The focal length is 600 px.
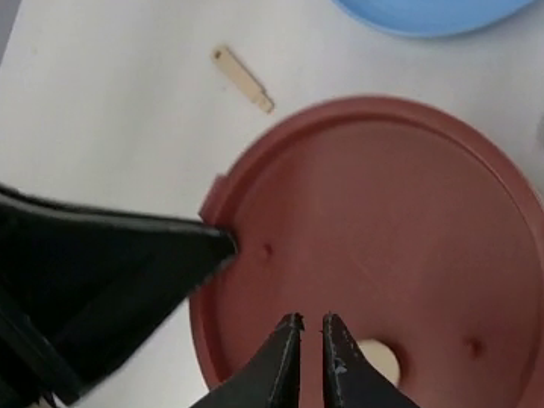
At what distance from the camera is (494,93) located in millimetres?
353

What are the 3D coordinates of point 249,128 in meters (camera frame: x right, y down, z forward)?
(-0.016, -0.055, 0.444)

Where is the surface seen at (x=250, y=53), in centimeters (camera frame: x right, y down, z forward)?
(-1.5, -11.1, 45.2)

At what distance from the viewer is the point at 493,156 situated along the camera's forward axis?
185 mm

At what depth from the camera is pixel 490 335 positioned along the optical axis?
0.19 metres

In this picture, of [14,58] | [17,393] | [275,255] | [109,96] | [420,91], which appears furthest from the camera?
[14,58]

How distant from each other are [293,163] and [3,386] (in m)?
0.13

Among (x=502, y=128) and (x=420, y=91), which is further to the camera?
(x=420, y=91)

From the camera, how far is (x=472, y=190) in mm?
195

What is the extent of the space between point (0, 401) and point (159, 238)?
0.08 metres

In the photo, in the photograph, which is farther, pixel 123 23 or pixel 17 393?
pixel 123 23

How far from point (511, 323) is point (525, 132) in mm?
192

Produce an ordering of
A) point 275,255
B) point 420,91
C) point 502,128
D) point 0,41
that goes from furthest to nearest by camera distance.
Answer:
point 0,41 → point 420,91 → point 502,128 → point 275,255

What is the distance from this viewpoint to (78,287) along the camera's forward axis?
0.698 feet

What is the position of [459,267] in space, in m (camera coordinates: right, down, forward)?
(0.063, 0.021, 0.194)

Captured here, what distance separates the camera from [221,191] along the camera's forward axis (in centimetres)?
24.5

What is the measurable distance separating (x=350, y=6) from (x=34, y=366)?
0.960 ft

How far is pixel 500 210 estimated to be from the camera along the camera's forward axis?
188 millimetres

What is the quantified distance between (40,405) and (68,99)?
40.6cm

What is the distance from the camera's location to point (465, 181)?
0.644 ft

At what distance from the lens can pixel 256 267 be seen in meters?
0.24

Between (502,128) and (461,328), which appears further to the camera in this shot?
(502,128)

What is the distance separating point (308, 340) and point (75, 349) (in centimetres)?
8.4
